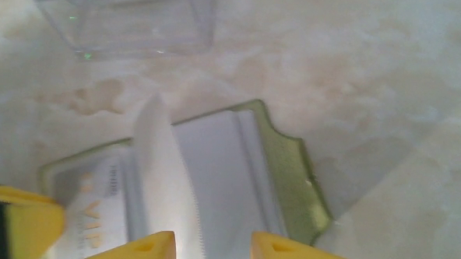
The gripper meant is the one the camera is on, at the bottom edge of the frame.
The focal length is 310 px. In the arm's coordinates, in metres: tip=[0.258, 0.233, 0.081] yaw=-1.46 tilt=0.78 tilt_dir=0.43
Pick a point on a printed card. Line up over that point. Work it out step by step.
Printed card: pixel (92, 205)
Where the gripper would land: (254, 235)
Gap right in the picture ≈ -0.098 m
Gap up in the picture ≈ 0.017 m
Picture right, in the arm's axes = (cos(yaw), sin(yaw)) = (cos(-1.46), sin(-1.46)) = (0.111, -0.994)
Picture up, in the arm's axes = (-sin(yaw), cos(yaw)) = (0.994, 0.111)
Move = gap right × picture right + gap up × picture up = -0.098 × (0.111, -0.994) + 0.017 × (0.994, 0.111) = (0.006, 0.099) m
Goal = tip + move = (0.258, 0.233) + (0.006, 0.099) = (0.264, 0.332) m
Length of the move = √(0.006² + 0.099²) = 0.099 m
Lined up before the move (within 0.02 m)? 0.099 ≥ 0.02, so no
